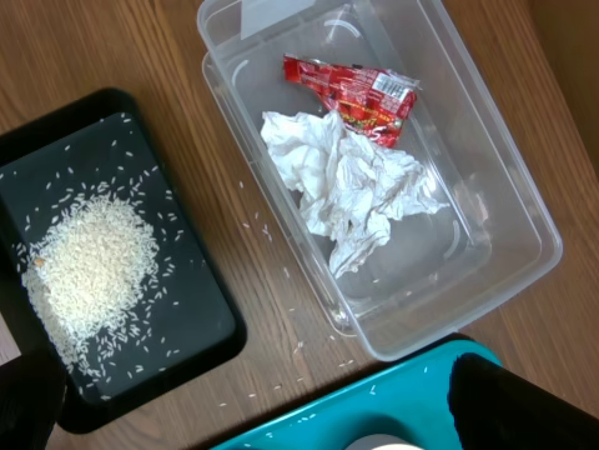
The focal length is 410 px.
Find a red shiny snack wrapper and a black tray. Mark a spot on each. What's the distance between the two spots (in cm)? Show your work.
Red shiny snack wrapper: pixel (372, 95), depth ~ 38.7 cm
Black tray: pixel (200, 326), depth ~ 40.3 cm
Offset across the image ~ 28.0 cm
Depth offset = 40.3 - 38.7 = 1.6 cm
Total distance = sqrt(offset across the image**2 + depth offset**2) = sqrt(28.0**2 + 1.6**2) = 28.0 cm
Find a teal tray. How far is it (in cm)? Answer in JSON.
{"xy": [394, 404], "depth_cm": 41.7}
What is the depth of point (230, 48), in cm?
39.3
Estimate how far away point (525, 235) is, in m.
0.349
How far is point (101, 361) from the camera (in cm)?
39.2
